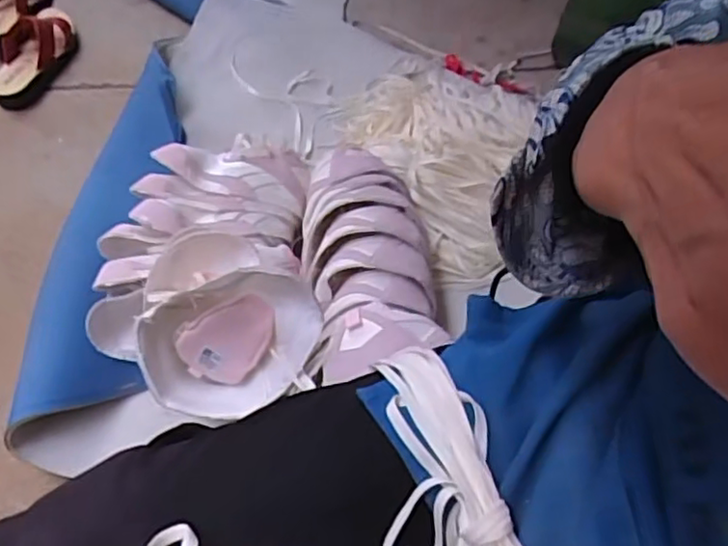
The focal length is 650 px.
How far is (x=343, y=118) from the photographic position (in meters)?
1.08

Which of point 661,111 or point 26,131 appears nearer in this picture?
point 661,111

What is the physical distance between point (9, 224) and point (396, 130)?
60.6 cm

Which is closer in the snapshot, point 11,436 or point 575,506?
point 575,506

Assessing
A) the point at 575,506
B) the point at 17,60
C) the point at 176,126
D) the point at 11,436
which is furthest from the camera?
the point at 17,60

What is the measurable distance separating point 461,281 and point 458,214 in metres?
0.09

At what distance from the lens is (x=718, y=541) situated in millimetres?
274

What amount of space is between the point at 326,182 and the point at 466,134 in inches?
11.76

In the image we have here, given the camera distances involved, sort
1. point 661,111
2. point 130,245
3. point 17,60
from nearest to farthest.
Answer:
point 661,111 < point 130,245 < point 17,60

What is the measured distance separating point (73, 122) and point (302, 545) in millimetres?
964

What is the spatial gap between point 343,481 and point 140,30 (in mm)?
1126

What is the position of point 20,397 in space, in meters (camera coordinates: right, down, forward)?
(-0.378, 0.137, 0.714)

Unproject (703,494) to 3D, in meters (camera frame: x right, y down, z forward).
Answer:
(0.152, 0.099, 0.290)

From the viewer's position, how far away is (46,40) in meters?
1.19

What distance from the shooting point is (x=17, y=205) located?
985mm

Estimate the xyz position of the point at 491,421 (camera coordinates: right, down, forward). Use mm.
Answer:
(80, 93, 408)

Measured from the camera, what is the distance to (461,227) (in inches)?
35.98

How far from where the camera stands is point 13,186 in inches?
39.82

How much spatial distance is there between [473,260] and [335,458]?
1.798 ft

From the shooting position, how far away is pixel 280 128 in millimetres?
1108

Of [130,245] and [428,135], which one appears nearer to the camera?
[130,245]

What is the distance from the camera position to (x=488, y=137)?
1008 mm

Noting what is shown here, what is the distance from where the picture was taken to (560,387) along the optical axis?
0.41m
